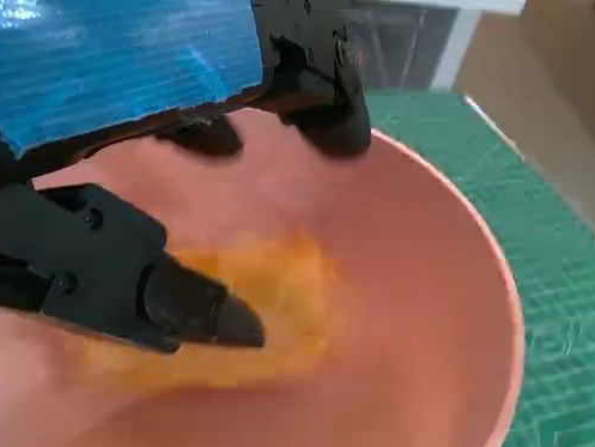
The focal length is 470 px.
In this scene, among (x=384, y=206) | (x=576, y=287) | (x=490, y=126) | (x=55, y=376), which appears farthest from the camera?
(x=490, y=126)

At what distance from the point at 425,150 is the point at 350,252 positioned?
0.608 feet

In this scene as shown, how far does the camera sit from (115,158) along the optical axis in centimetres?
20.3

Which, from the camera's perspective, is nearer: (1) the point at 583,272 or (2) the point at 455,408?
(2) the point at 455,408

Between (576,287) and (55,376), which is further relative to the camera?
(576,287)

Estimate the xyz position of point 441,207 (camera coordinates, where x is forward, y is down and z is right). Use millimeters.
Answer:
(200, -6, 60)

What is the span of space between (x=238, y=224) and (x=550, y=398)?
0.599ft

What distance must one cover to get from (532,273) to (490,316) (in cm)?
15.5

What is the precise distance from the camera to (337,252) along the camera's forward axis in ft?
0.770

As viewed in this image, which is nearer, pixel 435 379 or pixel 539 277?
pixel 435 379

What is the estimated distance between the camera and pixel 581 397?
0.248 metres

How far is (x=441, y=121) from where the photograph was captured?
418mm

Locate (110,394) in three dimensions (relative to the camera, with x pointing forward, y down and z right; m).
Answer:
(0.168, 0.063, -0.068)

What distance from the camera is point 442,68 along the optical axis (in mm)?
1161

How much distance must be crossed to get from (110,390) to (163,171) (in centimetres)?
10.0

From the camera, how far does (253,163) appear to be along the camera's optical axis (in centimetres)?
23.3

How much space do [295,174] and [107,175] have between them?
0.088 metres

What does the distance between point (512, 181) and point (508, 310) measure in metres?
0.234

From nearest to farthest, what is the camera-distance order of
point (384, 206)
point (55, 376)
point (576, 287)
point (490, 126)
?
point (55, 376), point (384, 206), point (576, 287), point (490, 126)

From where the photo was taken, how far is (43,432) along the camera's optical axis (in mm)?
140

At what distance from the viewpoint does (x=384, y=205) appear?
21.8cm

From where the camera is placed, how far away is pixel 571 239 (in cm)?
33.2

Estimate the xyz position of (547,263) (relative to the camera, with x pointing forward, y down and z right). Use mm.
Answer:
(313, 26, 163)
